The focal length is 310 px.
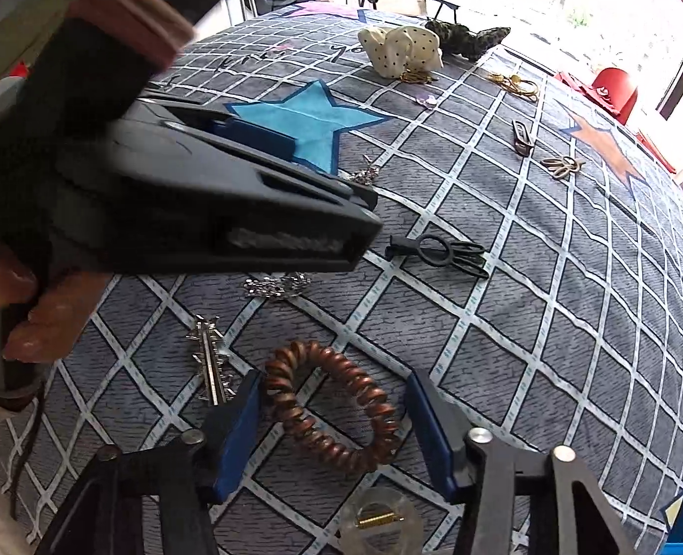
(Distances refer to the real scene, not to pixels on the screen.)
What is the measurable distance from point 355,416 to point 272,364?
0.040 meters

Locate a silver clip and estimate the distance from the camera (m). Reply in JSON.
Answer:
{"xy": [212, 359], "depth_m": 0.121}

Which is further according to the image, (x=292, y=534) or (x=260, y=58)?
(x=260, y=58)

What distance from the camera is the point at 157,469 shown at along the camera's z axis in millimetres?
58

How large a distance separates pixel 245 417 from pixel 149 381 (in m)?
0.068

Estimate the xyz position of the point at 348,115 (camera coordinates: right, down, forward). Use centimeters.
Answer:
(0.6, -12.0, 20.4)

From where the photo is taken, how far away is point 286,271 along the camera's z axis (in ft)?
0.253

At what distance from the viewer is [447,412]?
8.6 cm

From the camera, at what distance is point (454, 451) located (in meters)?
0.069

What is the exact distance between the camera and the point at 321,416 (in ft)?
0.377

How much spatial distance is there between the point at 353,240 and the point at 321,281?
0.057 meters

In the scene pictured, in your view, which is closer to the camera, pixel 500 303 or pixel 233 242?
pixel 233 242

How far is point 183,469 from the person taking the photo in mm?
57

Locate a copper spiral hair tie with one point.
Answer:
(331, 404)

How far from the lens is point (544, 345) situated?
0.418 ft

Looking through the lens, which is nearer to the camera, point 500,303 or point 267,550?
point 267,550

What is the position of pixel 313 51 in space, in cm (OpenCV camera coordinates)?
(-2.8, -25.3, 27.1)

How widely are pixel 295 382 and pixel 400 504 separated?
0.068 m

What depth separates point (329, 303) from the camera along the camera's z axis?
137mm
